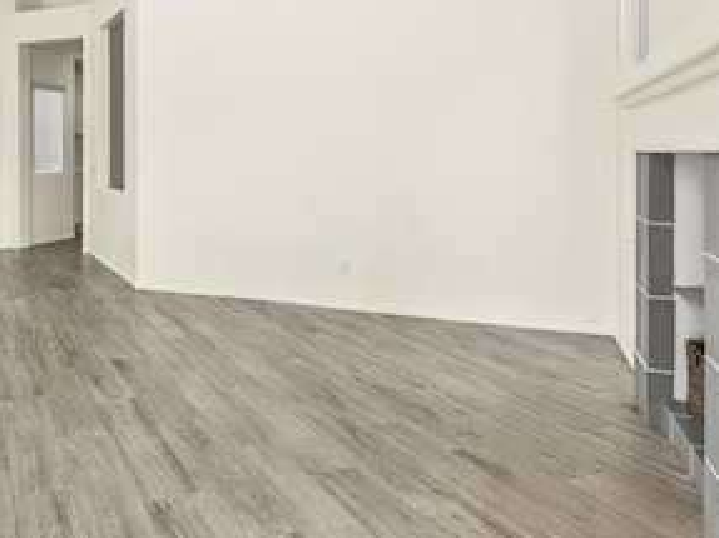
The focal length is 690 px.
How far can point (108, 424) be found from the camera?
2.91 meters

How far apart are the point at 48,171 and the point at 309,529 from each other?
740 centimetres

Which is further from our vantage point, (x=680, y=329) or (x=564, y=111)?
(x=564, y=111)

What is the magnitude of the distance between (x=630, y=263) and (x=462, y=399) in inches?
59.2

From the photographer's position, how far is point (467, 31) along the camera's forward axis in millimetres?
4778

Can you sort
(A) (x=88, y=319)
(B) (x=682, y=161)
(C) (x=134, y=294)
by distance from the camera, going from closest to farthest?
(B) (x=682, y=161), (A) (x=88, y=319), (C) (x=134, y=294)

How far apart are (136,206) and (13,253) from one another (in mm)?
2687

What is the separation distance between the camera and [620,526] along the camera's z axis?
98.8 inches

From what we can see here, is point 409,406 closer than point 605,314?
Yes

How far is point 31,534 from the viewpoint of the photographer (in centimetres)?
204

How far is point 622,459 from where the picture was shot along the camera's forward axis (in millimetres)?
3030

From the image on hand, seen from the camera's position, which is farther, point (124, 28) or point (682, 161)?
point (124, 28)

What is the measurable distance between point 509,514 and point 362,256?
9.39ft

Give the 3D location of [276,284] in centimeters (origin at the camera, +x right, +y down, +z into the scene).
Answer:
(-67, 10, 540)

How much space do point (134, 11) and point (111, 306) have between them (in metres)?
2.59

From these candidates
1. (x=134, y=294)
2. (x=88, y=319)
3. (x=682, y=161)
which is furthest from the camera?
(x=134, y=294)

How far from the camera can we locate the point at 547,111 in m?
4.77

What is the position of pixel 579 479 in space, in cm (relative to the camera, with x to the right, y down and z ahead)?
(72, 71, 282)

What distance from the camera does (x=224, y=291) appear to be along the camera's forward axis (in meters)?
5.52

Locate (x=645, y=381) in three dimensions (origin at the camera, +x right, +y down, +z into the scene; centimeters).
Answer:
(116, 45, 346)

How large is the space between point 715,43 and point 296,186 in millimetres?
3765

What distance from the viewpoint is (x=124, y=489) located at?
2.37 meters

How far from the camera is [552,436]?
320 cm
